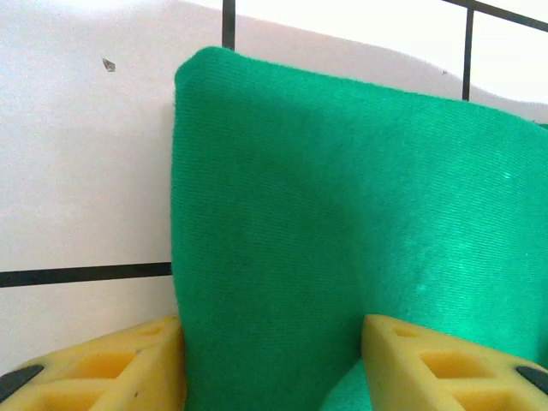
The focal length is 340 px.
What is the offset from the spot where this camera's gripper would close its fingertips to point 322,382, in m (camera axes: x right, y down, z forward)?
(0.013, 0.016, 0.003)

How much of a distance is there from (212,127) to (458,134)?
0.284 feet

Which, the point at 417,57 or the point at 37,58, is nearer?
the point at 37,58

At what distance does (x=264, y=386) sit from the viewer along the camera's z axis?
0.291 ft

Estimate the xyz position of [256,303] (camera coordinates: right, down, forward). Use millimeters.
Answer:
(-4, 25, 88)

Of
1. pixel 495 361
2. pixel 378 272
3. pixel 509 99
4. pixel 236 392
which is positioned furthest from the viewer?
pixel 509 99

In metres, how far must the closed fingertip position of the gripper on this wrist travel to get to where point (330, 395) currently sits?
0.026

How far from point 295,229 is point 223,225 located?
21 millimetres

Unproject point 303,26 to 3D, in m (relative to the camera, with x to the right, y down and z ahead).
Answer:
(0.010, -0.059, 0.109)

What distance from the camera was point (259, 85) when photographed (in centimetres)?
9.1

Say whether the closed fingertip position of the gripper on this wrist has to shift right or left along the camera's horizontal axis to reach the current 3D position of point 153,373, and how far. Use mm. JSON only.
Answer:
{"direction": "left", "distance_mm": 25}

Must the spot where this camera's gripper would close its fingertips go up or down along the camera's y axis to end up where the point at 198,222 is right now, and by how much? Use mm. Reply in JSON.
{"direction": "up", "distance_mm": 31}

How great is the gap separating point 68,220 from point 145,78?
4.4 cm

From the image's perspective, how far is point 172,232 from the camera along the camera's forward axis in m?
0.084

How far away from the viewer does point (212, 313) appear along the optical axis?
3.30 inches

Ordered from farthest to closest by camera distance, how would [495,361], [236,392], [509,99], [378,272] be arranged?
1. [509,99]
2. [378,272]
3. [236,392]
4. [495,361]

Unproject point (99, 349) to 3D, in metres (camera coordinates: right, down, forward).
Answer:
(-0.037, 0.030, 0.071)

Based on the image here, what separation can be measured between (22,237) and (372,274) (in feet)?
0.323

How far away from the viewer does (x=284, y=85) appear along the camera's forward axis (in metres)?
0.094

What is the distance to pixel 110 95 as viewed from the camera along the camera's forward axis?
90 millimetres

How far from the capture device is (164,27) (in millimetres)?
94

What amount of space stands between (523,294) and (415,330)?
3.44 inches

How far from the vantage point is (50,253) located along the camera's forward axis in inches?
3.45

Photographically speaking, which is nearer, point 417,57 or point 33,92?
point 33,92

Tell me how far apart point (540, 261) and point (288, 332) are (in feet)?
0.384

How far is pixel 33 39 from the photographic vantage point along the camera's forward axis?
0.272ft

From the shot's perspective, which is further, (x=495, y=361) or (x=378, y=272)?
(x=378, y=272)
